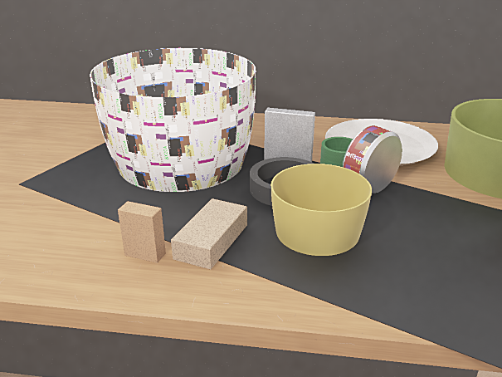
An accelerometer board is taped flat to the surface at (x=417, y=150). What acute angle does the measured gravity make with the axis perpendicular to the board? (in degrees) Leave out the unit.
0
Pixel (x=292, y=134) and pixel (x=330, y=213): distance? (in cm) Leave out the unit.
22
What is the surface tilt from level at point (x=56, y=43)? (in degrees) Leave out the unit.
90
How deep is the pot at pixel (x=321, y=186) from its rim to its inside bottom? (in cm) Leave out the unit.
6
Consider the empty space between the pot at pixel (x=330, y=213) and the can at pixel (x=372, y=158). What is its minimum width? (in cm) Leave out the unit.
3
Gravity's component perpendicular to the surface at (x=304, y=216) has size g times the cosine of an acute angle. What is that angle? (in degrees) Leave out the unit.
86
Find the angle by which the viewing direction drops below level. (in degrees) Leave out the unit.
29
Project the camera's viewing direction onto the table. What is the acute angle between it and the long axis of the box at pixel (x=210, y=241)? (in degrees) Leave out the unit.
24
